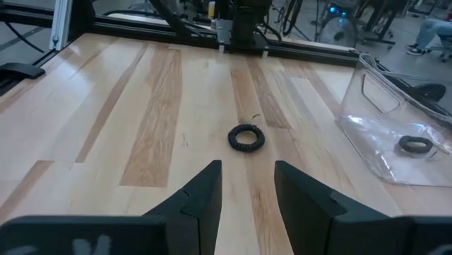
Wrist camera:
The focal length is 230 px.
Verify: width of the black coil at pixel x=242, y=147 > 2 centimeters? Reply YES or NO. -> YES
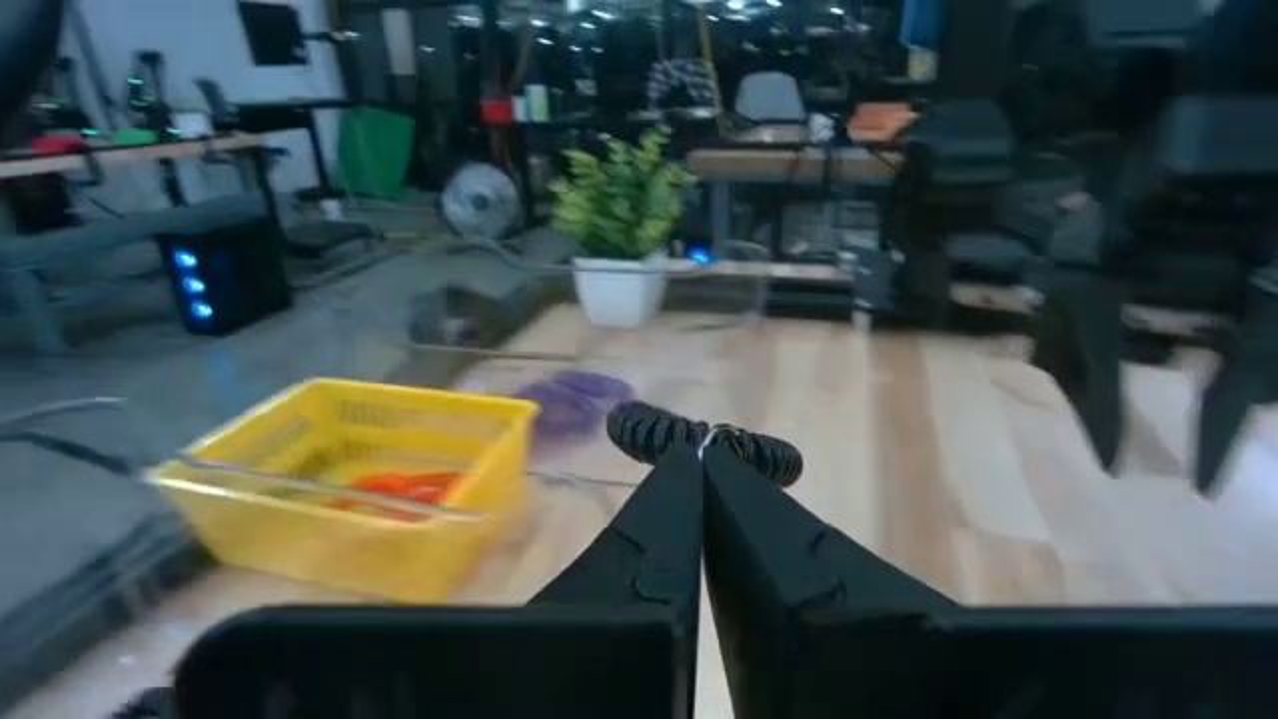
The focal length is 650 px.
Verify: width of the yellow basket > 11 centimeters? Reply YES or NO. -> YES
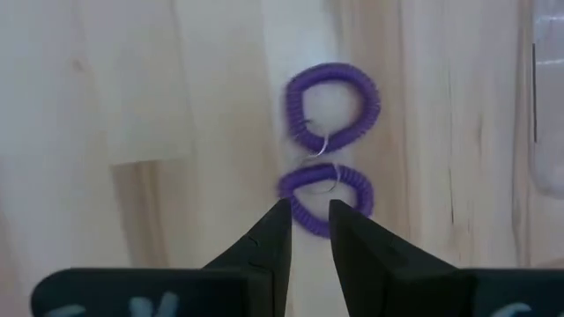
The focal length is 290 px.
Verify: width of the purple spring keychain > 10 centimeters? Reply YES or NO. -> NO
